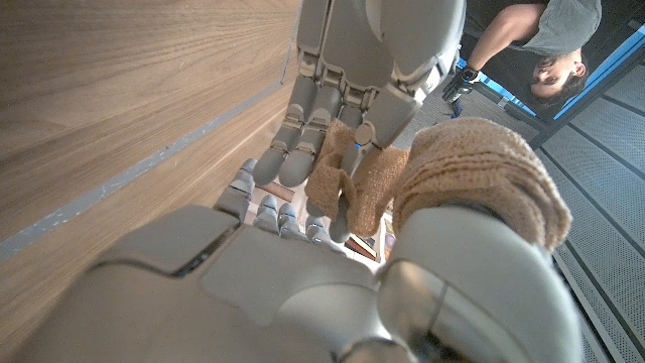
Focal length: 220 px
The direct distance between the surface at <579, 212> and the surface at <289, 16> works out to 158.0 cm.
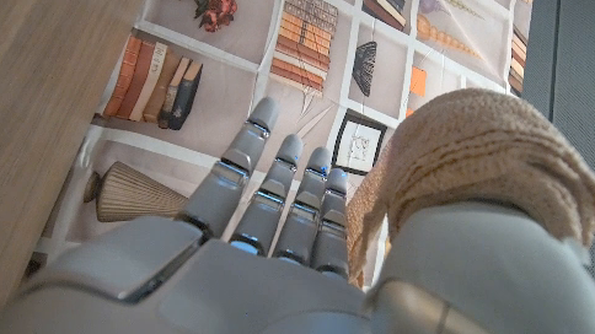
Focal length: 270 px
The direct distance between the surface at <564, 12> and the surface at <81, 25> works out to 195.3 cm.
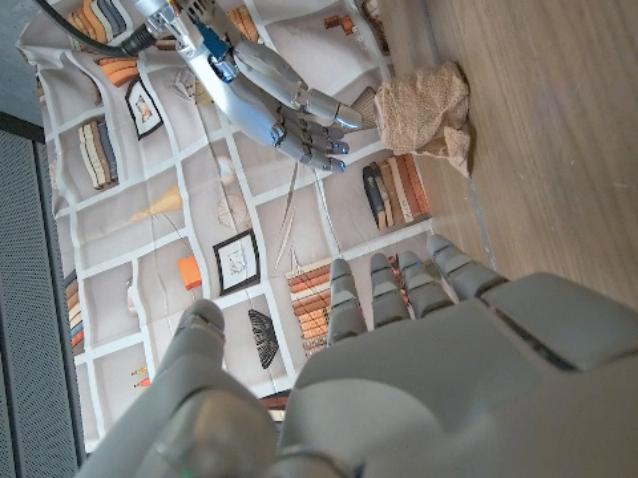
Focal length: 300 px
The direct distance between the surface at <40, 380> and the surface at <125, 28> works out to 123.8 cm.
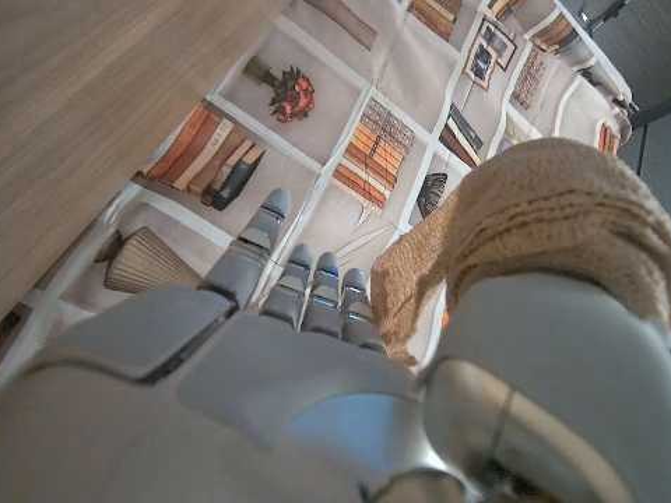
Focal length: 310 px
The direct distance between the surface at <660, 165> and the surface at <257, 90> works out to 187.6 cm.
